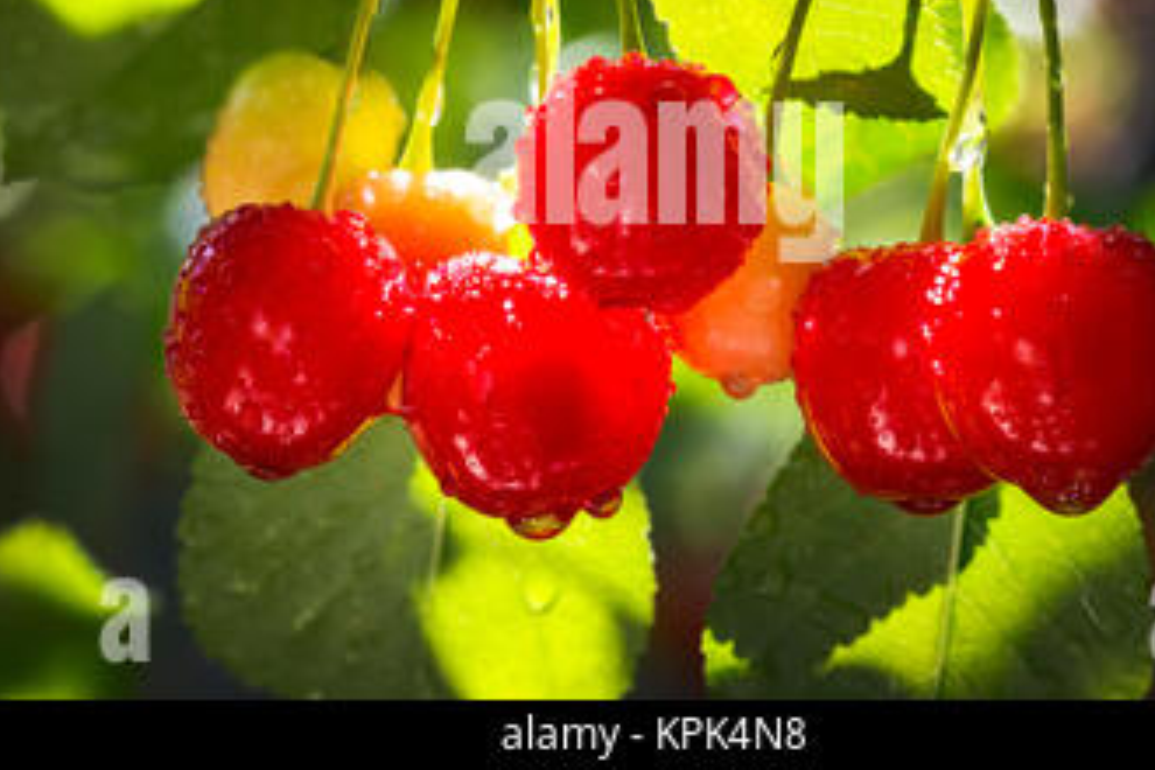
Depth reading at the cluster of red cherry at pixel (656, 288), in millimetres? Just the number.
210
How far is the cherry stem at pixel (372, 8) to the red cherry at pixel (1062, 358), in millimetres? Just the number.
57
